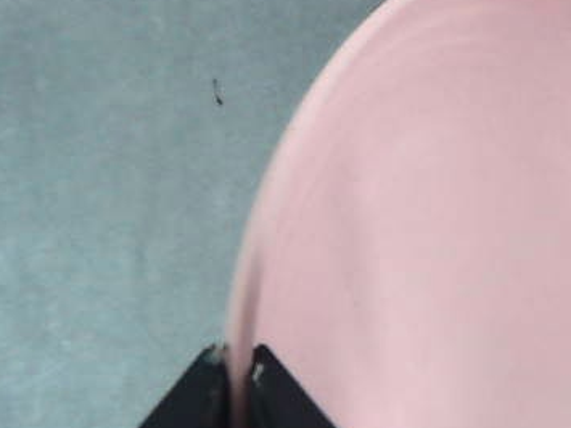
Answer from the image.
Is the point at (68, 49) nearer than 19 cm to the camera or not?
no

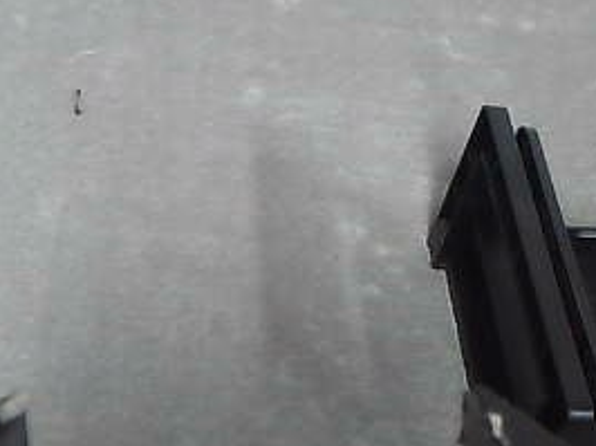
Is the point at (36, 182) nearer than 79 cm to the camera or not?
yes

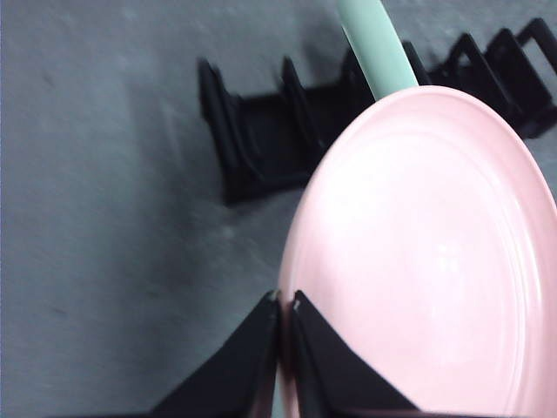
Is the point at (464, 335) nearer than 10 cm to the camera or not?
no

